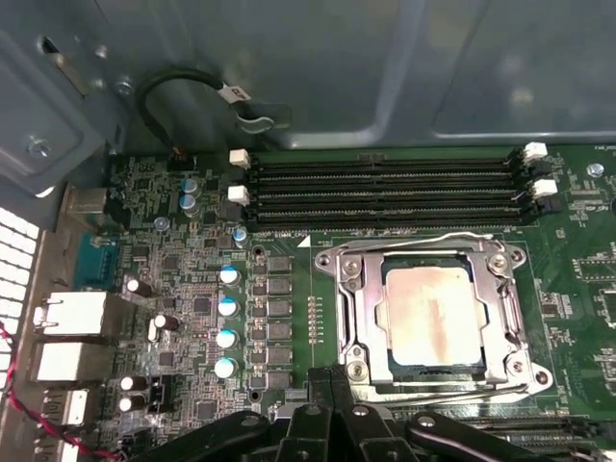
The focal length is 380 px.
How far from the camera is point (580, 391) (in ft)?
0.542

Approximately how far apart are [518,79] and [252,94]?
0.381 ft

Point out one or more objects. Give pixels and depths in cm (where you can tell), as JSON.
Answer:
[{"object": "thin wire lever", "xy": [423, 240]}, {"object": "cpu cover", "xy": [361, 308], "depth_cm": 17.3}, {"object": "green motherboard", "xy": [192, 290], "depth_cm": 18.2}]

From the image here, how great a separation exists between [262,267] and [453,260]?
9.1 centimetres

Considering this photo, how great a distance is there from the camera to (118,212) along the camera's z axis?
0.608ft

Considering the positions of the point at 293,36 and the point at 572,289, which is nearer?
the point at 293,36

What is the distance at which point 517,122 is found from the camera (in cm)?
19.2

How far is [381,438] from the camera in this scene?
9.2cm

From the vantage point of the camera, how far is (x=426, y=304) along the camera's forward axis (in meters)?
0.171

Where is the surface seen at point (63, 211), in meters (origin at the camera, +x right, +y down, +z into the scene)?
(-0.107, -0.010, 0.167)

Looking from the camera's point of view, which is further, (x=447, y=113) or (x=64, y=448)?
(x=447, y=113)

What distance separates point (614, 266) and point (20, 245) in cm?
26.2

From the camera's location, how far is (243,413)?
105 millimetres

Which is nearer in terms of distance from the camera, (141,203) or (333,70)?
(333,70)

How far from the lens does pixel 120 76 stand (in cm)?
15.3

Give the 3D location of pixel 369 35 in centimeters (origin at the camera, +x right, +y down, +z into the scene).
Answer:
(2.4, -7.5, 14.3)

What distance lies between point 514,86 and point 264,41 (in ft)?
0.362

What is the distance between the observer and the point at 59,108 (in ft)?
0.431
